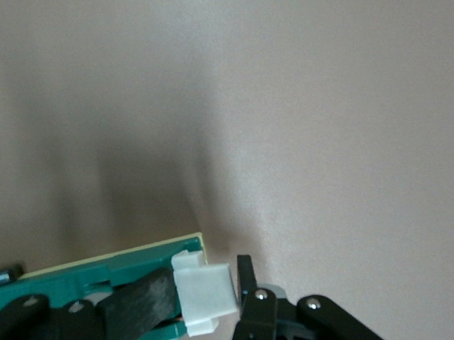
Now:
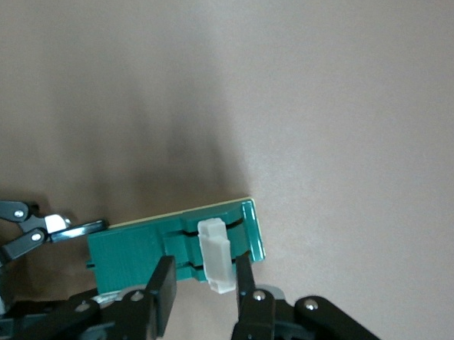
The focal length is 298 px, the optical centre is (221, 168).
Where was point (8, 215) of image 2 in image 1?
out of view
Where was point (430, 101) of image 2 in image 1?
[398, 122]
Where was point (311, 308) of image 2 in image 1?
on the gripper
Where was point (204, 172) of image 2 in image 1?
[145, 205]
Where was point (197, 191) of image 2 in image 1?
[136, 228]
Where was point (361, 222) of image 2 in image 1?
[329, 261]
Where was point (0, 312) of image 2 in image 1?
out of view
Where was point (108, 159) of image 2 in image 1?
[26, 191]
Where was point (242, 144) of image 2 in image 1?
[190, 172]
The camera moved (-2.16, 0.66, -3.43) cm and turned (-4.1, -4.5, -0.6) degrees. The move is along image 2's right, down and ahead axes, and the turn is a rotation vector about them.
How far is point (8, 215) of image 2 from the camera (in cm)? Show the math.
In image 1: out of view, so can't triangulate
Estimated depth: about 19.3 cm
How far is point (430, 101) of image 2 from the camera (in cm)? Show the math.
In image 1: (398, 122)
Lens distortion: small
With the camera's turn undone = (398, 122) rotated by (4.1, 4.5, 0.6) degrees = (435, 99)
Shift in x = 435 - 430 = 5 px, too small to triangulate
Estimated depth: about 23.2 cm
